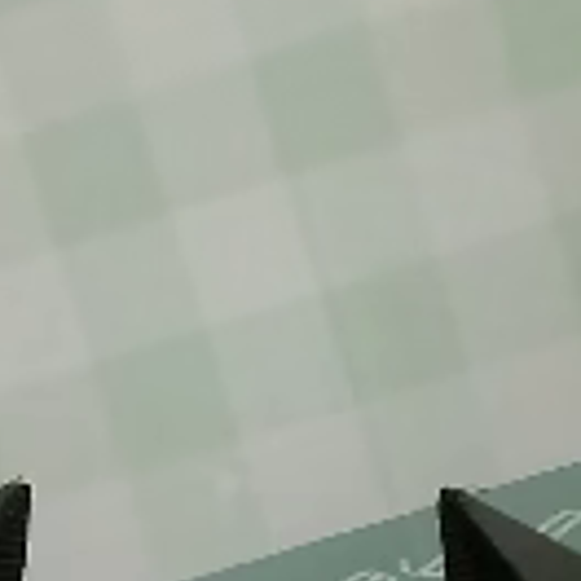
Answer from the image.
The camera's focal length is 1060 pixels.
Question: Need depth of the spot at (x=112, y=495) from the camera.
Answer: 342 mm

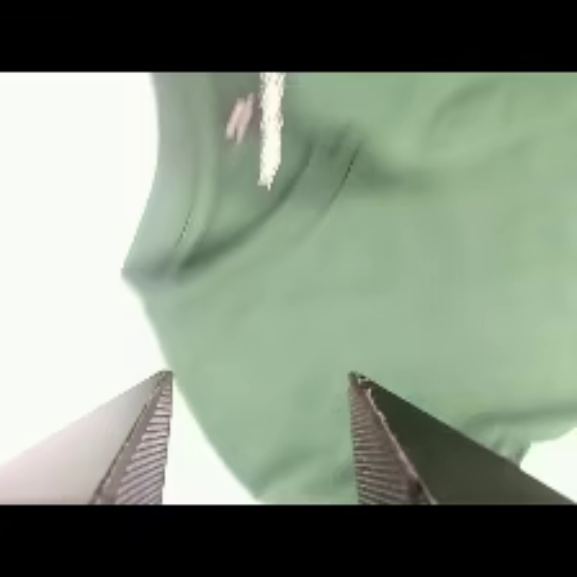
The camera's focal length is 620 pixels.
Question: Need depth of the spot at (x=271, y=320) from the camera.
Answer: 325 mm

